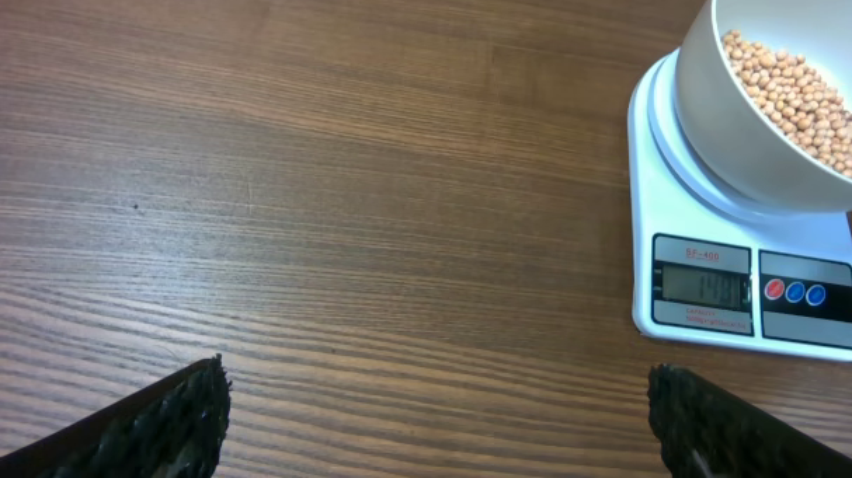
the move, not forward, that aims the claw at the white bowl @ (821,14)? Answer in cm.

Move 24.4 centimeters right and 6.7 centimeters up.

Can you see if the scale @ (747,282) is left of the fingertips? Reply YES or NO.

NO

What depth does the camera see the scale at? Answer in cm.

Somewhere near 28.0 centimeters.

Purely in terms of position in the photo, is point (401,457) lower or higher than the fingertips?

In the photo, point (401,457) appears lower than the fingertips.

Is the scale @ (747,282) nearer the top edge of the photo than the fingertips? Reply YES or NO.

YES.

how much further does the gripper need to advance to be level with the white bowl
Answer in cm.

That'd be 25.8 centimeters.

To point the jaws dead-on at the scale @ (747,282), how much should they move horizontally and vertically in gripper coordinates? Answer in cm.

Move the gripper 18.4 centimeters right and 8.2 centimeters down.

